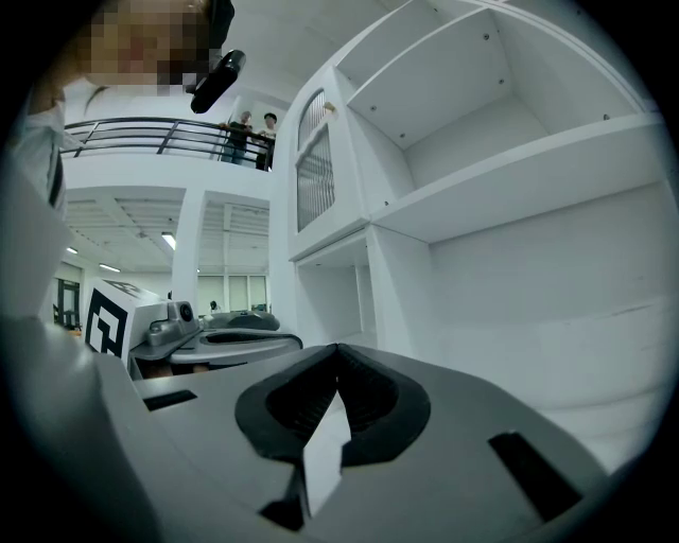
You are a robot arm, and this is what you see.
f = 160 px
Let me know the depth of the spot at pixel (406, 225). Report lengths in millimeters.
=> 242 millimeters
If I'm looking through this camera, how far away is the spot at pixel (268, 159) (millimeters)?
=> 2000 millimeters
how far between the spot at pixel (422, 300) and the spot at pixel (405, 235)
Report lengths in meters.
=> 0.133 meters
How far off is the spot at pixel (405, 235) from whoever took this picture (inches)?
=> 11.4 inches
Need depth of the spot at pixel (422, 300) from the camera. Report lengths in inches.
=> 11.7 inches
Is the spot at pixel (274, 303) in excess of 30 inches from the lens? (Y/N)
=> Y
